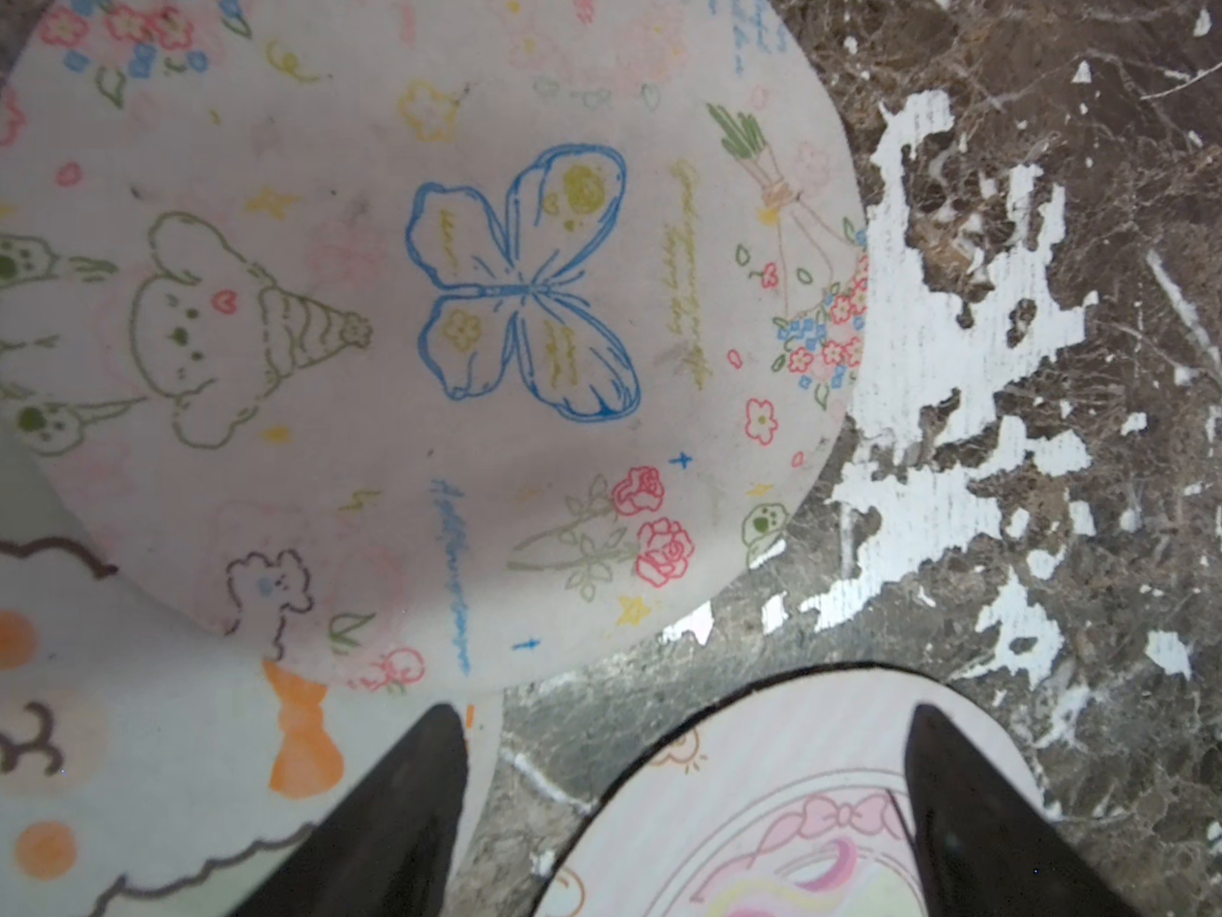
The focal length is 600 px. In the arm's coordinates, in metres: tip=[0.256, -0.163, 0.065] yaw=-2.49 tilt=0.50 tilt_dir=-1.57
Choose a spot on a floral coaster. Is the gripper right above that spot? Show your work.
Floral coaster: pixel (421, 280)
Where the gripper would land: (618, 598)
Offset right in the picture ~ -0.041 m
Offset up in the picture ~ 0.072 m
Picture right, in the arm's axes = (cos(yaw), sin(yaw)) = (cos(-2.49), sin(-2.49)) = (-0.795, -0.606)
Picture up, in the arm's axes = (-sin(yaw), cos(yaw)) = (0.606, -0.795)
Move = offset right * picture right + offset up * picture up = -0.041 * (-0.795, -0.606) + 0.072 * (0.606, -0.795) = (0.076, -0.032) m
Goal = tip + move = (0.256, -0.163) + (0.076, -0.032) = (0.332, -0.195) m
Distance to move = sqrt(0.076**2 + (-0.032)**2) = 0.082 m
Lined up (within 0.02 m)? 0.082 >= 0.02, so no
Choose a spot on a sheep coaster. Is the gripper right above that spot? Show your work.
Sheep coaster: pixel (32, 744)
Where the gripper would land: (618, 598)
Offset right in the picture ~ -0.114 m
Offset up in the picture ~ -0.012 m
Picture right, in the arm's axes = (cos(yaw), sin(yaw)) = (cos(-2.49), sin(-2.49)) = (-0.795, -0.606)
Picture up, in the arm's axes = (-sin(yaw), cos(yaw)) = (0.606, -0.795)
Move = offset right * picture right + offset up * picture up = -0.114 * (-0.795, -0.606) + (-0.012) * (0.606, -0.795) = (0.083, 0.079) m
Goal = tip + move = (0.256, -0.163) + (0.083, 0.079) = (0.339, -0.084) m
Distance to move = sqrt(0.083**2 + 0.079**2) = 0.115 m
Lined up (within 0.02 m)? 0.115 >= 0.02, so no
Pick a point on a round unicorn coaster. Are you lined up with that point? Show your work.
Round unicorn coaster: pixel (771, 835)
Where the gripper would land: (618, 598)
Offset right in the picture ~ 0.042 m
Offset up in the picture ~ -0.070 m
Picture right, in the arm's axes = (cos(yaw), sin(yaw)) = (cos(-2.49), sin(-2.49)) = (-0.795, -0.606)
Picture up, in the arm's axes = (-sin(yaw), cos(yaw)) = (0.606, -0.795)
Move = offset right * picture right + offset up * picture up = 0.042 * (-0.795, -0.606) + (-0.070) * (0.606, -0.795) = (-0.076, 0.030) m
Goal = tip + move = (0.256, -0.163) + (-0.076, 0.030) = (0.180, -0.133) m
Distance to move = sqrt((-0.076)**2 + 0.030**2) = 0.082 m
Lined up (within 0.02 m)? 0.082 >= 0.02, so no
